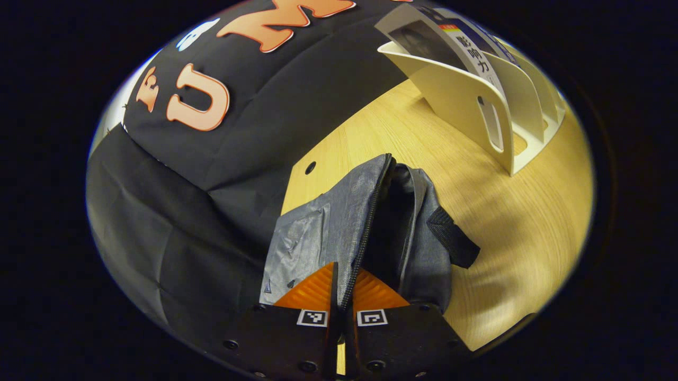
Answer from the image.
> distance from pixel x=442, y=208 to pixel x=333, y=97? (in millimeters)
523mm
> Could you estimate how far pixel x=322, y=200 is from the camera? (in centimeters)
33.4cm
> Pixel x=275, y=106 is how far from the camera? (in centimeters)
48.6cm
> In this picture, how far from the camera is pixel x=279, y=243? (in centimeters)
34.5cm
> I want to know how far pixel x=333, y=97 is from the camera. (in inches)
19.4in
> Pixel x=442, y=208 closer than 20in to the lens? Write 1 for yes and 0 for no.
1
